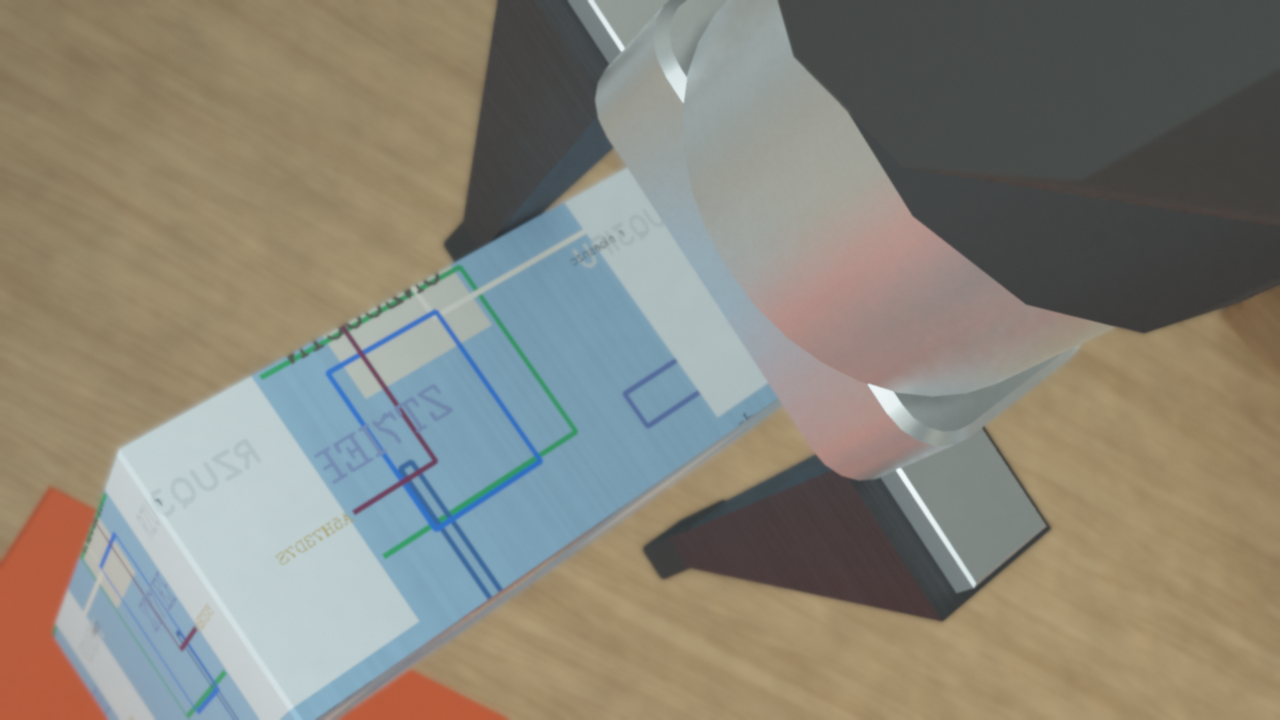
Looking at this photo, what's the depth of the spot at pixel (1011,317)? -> Approximately 22.4 centimeters.
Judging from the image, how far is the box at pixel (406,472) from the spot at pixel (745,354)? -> Approximately 8.1 centimeters.
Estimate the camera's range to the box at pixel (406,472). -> Approximately 32.7 centimeters.
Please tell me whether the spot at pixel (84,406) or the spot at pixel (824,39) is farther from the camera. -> The spot at pixel (84,406).
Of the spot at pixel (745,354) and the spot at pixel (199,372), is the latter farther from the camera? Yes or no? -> Yes.
